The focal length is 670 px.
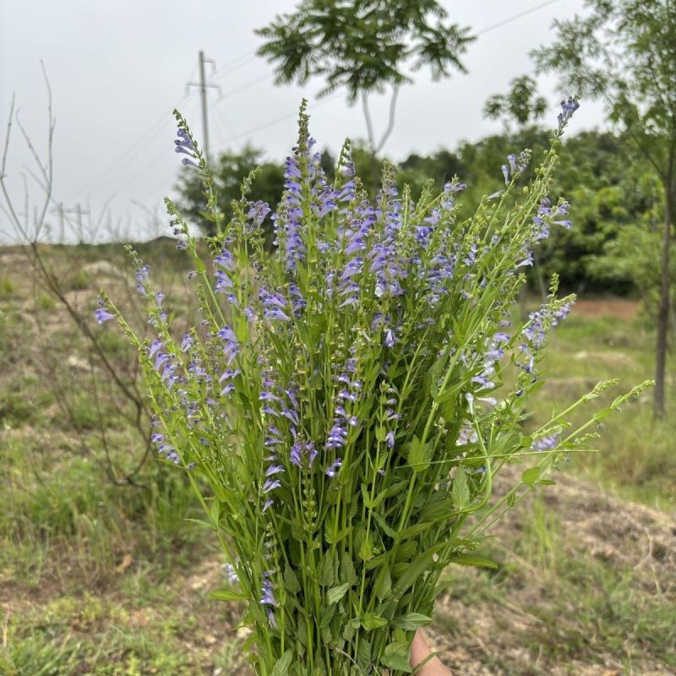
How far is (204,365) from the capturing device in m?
1.19

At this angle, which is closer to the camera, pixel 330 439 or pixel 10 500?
pixel 330 439

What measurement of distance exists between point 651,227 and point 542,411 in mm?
5055

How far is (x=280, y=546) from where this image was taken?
1.18 meters

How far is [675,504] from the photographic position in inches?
179

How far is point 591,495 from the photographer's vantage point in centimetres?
427

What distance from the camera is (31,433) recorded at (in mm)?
4523

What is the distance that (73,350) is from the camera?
20.7ft

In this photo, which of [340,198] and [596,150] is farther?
[596,150]

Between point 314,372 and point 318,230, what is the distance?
23cm

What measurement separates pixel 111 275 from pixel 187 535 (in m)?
3.57

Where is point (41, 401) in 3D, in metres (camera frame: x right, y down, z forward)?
(-2.25, 0.49, 5.12)

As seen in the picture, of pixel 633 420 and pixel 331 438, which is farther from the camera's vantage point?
pixel 633 420

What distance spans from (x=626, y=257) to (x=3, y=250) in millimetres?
8279

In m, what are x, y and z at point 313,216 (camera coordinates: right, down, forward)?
(-0.04, -0.20, 1.10)

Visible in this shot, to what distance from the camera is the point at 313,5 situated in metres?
7.13

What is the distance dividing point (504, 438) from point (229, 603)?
2.25m

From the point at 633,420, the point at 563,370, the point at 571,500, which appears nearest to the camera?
the point at 571,500

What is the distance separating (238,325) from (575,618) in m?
2.49

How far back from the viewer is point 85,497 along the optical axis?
3410 mm

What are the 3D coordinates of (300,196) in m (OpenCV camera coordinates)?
(-0.06, -0.23, 1.11)

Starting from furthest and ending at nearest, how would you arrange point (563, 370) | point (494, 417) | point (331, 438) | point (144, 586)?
point (563, 370) > point (144, 586) > point (494, 417) > point (331, 438)

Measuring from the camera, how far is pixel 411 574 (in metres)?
1.14
